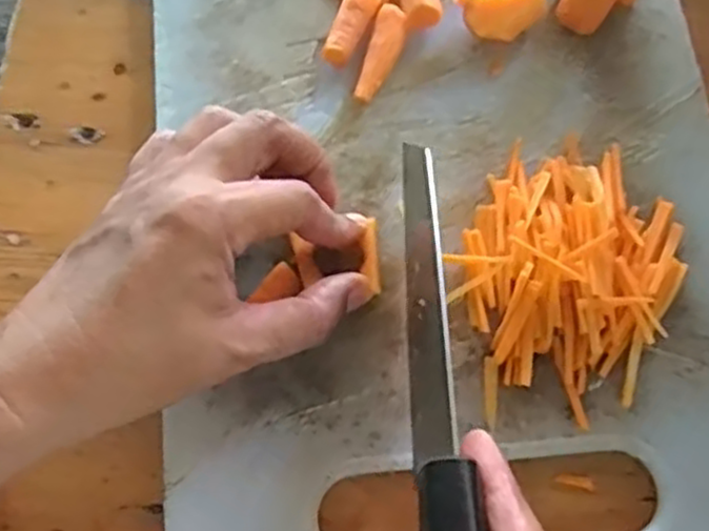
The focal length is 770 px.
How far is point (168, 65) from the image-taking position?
0.36 m

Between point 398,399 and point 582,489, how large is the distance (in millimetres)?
81

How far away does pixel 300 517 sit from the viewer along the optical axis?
11.58 inches

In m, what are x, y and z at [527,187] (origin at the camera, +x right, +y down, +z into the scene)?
(0.074, -0.033, 0.334)

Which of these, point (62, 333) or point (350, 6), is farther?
point (350, 6)

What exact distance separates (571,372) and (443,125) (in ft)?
0.41

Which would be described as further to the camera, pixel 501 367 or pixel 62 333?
pixel 501 367

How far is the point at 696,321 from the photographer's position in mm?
323

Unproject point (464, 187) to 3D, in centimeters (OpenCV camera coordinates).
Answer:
(4.8, -3.4, 34.3)

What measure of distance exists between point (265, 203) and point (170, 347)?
2.43 inches

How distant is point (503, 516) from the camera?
0.23 m

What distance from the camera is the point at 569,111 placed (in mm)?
356

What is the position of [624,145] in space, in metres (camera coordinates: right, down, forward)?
(0.121, -0.054, 0.350)

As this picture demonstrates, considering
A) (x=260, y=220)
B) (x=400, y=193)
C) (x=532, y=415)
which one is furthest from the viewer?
(x=400, y=193)

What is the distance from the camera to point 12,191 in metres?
0.35

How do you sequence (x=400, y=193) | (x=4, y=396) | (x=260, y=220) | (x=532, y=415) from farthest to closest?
1. (x=400, y=193)
2. (x=532, y=415)
3. (x=260, y=220)
4. (x=4, y=396)

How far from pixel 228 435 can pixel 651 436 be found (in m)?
0.17

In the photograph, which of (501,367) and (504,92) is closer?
(501,367)

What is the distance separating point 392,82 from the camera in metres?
0.36

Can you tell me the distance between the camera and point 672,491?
0.983 feet

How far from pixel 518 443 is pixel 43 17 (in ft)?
1.00

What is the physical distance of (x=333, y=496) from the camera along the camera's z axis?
30.2 centimetres

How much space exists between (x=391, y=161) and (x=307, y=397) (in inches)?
4.43
